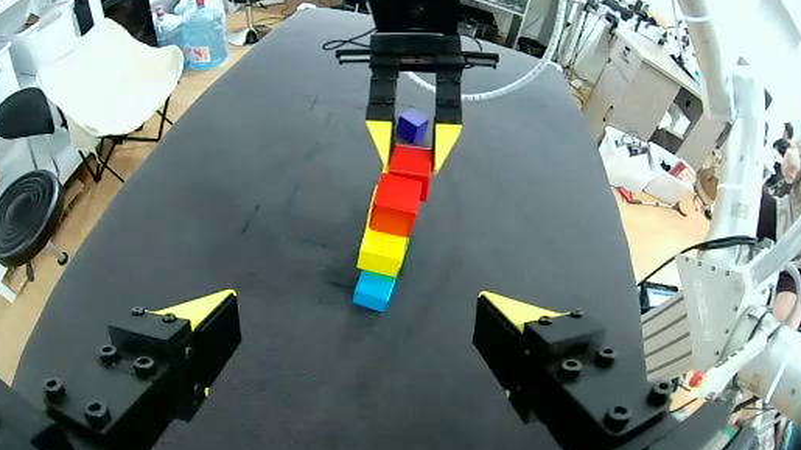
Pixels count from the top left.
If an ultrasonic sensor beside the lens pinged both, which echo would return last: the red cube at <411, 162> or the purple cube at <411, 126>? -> the purple cube
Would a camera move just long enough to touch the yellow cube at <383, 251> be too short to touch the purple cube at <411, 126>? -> yes
